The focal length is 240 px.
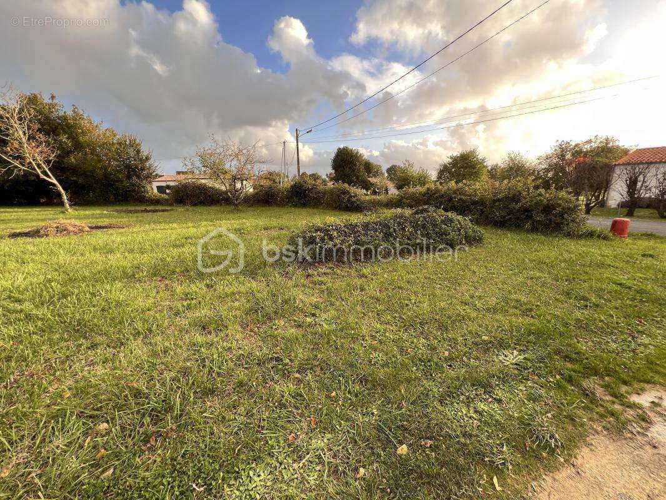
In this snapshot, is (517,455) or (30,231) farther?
(30,231)

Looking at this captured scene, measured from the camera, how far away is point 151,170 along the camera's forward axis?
2020 cm

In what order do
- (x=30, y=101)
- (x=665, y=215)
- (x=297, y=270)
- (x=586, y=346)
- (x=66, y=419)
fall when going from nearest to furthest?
(x=66, y=419) < (x=586, y=346) < (x=297, y=270) < (x=665, y=215) < (x=30, y=101)

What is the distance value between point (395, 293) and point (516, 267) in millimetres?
2920

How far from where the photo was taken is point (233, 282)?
3.81m

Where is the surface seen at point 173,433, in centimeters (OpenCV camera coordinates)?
(-106, 122, 159)

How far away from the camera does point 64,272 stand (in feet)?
12.8

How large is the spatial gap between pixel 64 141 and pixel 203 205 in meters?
10.4

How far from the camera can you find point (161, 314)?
288 cm

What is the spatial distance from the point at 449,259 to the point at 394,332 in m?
3.27

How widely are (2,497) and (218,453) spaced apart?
1.02 m

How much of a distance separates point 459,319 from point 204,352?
9.39ft

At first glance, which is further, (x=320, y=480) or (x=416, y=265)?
(x=416, y=265)

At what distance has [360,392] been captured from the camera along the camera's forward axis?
193 cm

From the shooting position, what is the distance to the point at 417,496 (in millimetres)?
1289

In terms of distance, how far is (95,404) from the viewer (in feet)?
5.70

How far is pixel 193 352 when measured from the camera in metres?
2.29

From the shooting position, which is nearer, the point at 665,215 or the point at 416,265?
the point at 416,265

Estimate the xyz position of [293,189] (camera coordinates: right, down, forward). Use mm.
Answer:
(-2752, -4294, 16812)

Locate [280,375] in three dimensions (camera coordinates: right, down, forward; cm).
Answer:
(-46, 110, 209)

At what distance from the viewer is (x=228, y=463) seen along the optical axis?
143cm

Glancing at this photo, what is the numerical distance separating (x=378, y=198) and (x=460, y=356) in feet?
37.7

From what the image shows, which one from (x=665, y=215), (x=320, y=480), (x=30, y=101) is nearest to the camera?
(x=320, y=480)
